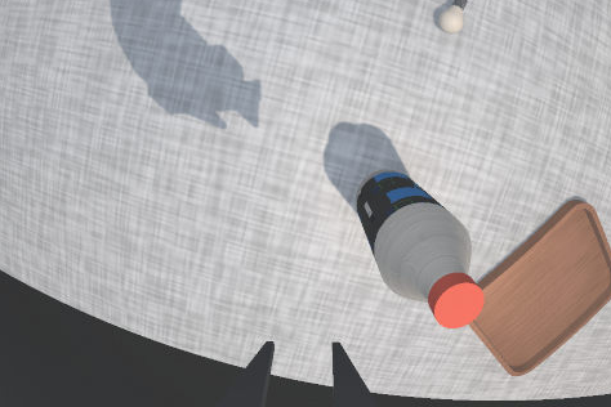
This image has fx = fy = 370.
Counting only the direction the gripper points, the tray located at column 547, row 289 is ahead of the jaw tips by 10.0 in.
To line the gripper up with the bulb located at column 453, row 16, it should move 5.5 in right and 7.6 in up.
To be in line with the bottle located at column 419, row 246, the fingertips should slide 2.7 in right.
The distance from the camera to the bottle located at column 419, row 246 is 8.7 in.
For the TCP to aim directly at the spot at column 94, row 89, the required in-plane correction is 10.1 in left and 5.0 in up.
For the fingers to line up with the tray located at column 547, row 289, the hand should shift 12.6 in right.
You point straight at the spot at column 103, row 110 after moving 9.6 in left and 4.0 in up.
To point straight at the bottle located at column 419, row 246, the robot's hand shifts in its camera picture up.
